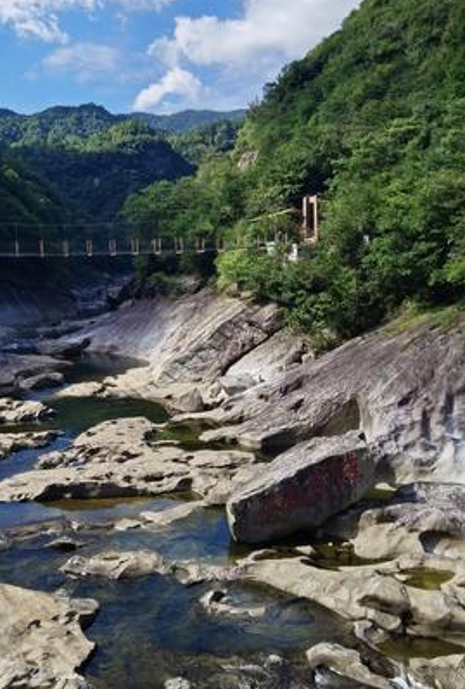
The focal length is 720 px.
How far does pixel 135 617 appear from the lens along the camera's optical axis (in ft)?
37.1

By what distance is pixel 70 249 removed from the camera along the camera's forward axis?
71483 millimetres

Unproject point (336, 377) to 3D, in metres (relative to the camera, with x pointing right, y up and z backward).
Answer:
(2.87, -0.88, -20.85)

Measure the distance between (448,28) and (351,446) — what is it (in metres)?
41.0

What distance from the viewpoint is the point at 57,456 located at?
19.2m

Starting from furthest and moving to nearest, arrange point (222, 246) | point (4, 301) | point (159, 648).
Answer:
1. point (4, 301)
2. point (222, 246)
3. point (159, 648)

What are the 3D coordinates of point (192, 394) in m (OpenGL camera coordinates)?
(-1.48, -1.78, -26.58)

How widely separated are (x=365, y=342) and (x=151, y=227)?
27.6 m

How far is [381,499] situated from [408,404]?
3.31 m

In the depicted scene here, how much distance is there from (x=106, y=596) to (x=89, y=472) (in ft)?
20.5

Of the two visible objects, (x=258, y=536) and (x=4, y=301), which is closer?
(x=258, y=536)

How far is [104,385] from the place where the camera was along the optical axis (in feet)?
98.9

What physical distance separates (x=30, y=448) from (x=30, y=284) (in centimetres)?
4491

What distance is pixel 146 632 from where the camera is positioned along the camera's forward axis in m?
10.9

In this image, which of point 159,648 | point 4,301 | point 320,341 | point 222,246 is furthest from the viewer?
point 4,301

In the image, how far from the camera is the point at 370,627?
10.8m

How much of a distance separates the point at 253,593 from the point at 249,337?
1831 cm

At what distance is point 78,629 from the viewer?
418 inches

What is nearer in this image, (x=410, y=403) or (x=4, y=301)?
(x=410, y=403)

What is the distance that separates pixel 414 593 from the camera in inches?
442

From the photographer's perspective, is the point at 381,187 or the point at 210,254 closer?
the point at 381,187

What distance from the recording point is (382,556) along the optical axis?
43.0 feet

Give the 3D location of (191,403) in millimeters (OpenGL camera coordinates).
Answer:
(-1519, -2059, -26113)
